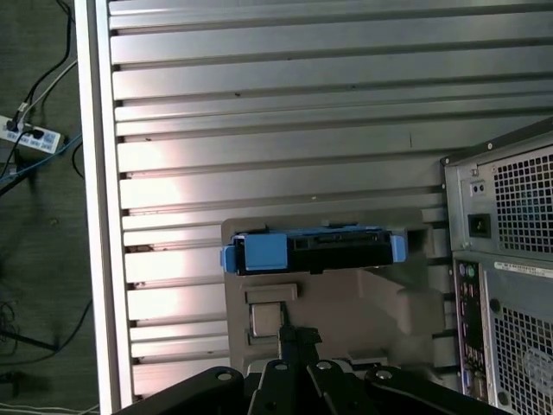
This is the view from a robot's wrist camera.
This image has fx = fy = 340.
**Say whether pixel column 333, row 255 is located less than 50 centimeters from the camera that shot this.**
Yes.

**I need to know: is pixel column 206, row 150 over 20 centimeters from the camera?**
Yes.

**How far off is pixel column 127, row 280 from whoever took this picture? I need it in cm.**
36.9 centimeters.

